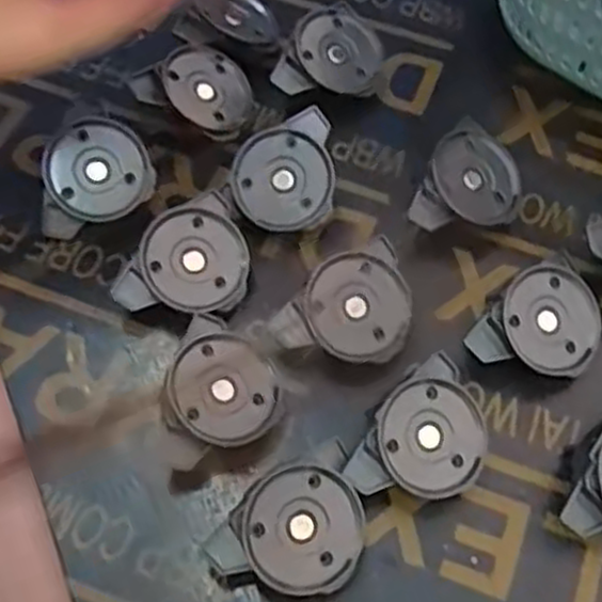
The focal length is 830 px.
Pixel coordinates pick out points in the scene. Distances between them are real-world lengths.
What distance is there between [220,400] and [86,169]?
0.396ft

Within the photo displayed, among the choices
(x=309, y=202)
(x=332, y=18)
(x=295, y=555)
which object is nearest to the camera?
(x=295, y=555)

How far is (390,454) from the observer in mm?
294

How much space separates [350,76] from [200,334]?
150 mm

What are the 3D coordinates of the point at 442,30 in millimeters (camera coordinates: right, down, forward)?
(72, -138, 418)

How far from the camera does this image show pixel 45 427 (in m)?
0.324

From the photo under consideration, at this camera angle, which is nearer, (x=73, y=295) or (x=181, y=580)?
(x=181, y=580)

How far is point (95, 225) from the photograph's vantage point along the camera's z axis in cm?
35.6

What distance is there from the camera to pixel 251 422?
0.309 meters

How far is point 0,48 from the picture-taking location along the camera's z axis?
0.276m

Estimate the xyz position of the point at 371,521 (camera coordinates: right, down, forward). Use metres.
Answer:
(0.026, 0.081, 0.304)

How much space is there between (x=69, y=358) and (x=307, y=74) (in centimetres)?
16.5

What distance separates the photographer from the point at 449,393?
0.305 m

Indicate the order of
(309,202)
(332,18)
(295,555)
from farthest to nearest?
1. (332,18)
2. (309,202)
3. (295,555)

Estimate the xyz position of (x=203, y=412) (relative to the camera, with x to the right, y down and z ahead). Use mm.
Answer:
(-35, 40, 302)

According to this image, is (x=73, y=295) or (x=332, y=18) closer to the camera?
(x=73, y=295)

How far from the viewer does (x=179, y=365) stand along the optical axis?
305mm

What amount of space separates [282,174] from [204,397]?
105 millimetres

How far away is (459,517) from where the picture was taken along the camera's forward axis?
0.306 m

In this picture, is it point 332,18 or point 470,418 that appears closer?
point 470,418

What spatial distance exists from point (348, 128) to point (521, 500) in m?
0.182

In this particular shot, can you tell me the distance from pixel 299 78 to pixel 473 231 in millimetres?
106

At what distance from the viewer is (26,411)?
1.068 feet
